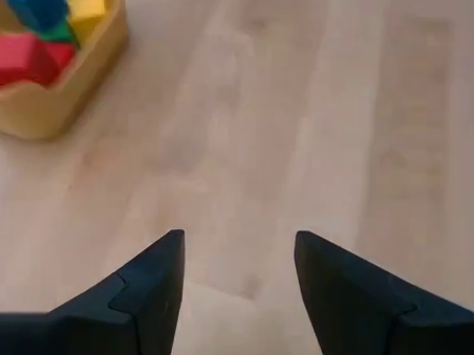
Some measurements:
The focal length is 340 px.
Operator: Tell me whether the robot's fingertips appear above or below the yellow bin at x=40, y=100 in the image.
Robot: below
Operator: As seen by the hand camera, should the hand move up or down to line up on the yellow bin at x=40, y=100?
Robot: up
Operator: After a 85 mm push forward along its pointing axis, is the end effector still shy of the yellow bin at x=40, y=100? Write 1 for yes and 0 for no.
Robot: 1
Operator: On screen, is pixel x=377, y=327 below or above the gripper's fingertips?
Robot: below
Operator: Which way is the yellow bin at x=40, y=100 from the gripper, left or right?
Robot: left
